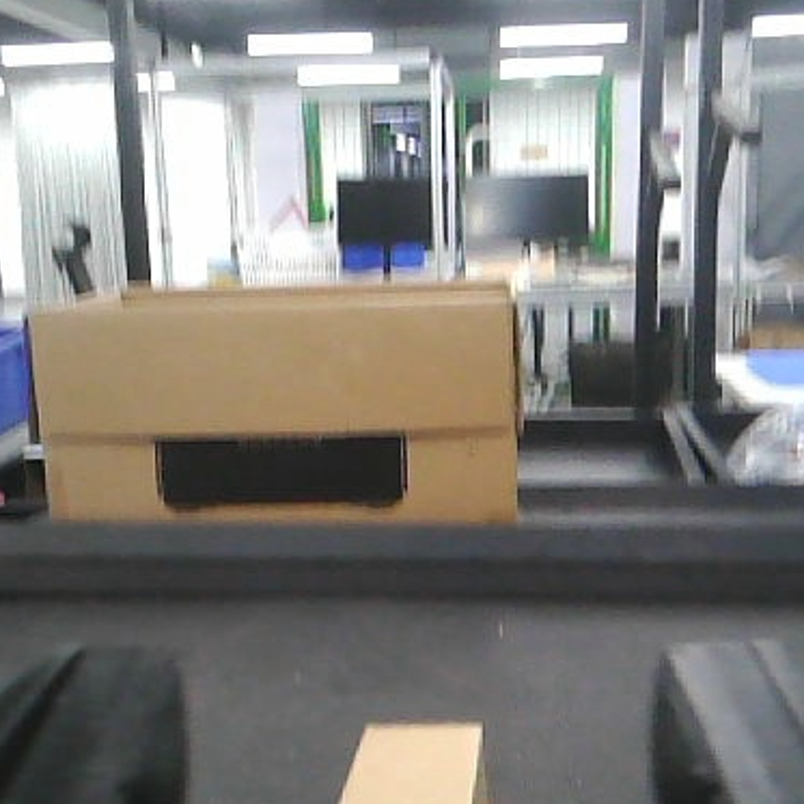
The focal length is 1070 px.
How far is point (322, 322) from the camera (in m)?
0.988
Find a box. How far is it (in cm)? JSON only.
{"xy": [313, 404], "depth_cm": 100.6}
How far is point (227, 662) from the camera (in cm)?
89.6
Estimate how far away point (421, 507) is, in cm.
103.0
